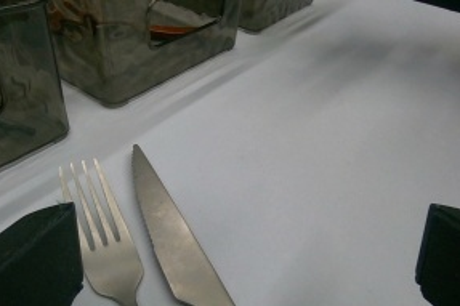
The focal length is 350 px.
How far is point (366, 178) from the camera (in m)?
0.217
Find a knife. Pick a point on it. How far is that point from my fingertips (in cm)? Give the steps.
Where the fingertips would meet: at (247, 215), depth ≈ 11.4 cm
Knife: at (193, 279), depth ≈ 15.2 cm
Forward = object depth − fingertip depth = 15.2 − 11.4 = 3.8 cm
Right of the fingertips ≈ -2.0 cm
Down from the fingertips ≈ 3.1 cm
Distance = √(forward² + right² + down²) = √(3.8² + (-2.0)² + 3.1²) = 5.3 cm
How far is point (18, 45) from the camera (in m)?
0.160
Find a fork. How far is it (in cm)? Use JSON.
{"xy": [112, 266], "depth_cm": 15.4}
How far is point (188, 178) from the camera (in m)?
0.199
